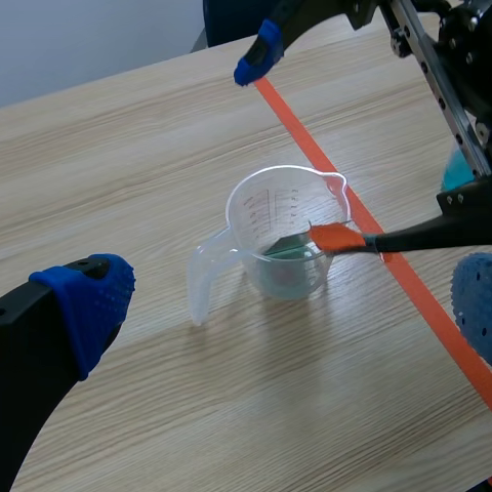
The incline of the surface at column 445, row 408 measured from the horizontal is 0°.
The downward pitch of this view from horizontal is 56°.
